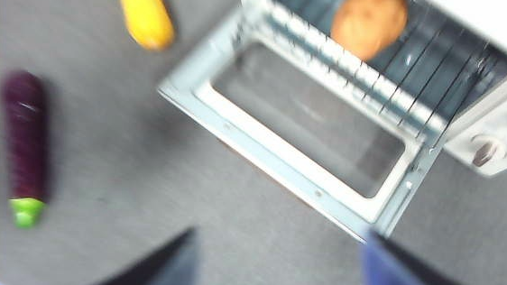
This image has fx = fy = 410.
Q1. So how long's the purple eggplant? Tell me briefly.
A1. Roughly 16.7 centimeters at its longest.

Q2. Can you tell how far the purple eggplant is from the camera? Tell me briefly.
A2. Its depth is about 41.9 centimeters.

